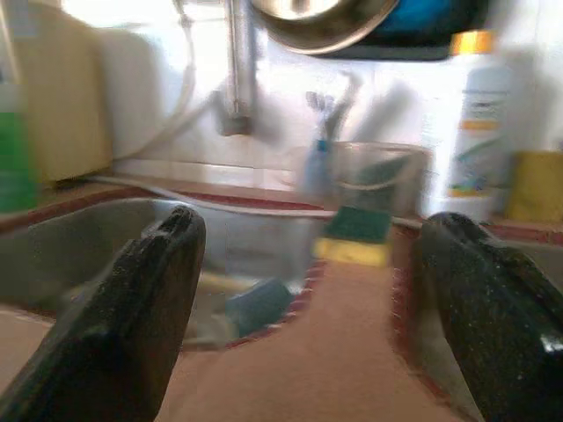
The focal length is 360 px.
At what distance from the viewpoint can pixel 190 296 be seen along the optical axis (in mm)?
89

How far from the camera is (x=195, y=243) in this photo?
0.299ft

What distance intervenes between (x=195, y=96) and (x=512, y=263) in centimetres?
61.3

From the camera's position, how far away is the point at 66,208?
20.97 inches

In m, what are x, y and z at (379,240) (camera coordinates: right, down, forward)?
(0.097, 0.035, 0.351)

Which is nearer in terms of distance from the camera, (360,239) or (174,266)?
(174,266)

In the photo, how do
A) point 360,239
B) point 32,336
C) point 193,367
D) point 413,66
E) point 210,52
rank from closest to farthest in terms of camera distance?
point 193,367 → point 32,336 → point 360,239 → point 413,66 → point 210,52

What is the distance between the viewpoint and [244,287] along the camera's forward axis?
1.877 ft

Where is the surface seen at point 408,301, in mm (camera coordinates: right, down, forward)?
(106, 81, 297)

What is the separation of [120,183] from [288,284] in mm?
352

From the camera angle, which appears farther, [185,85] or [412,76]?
[185,85]

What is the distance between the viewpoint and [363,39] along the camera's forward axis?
47.2 cm

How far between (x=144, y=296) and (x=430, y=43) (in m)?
0.494

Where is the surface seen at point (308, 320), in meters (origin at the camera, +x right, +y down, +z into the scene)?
(0.020, 0.084, 0.261)

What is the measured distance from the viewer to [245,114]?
58.0cm

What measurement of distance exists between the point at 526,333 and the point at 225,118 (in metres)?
0.514

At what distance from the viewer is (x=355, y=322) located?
10.18 inches

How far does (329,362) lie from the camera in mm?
217

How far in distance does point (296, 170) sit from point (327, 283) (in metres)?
0.254

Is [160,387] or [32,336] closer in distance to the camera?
[160,387]

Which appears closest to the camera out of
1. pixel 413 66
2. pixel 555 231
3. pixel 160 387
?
pixel 160 387

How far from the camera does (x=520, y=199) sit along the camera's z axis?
0.467m

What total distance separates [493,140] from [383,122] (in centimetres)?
15.4
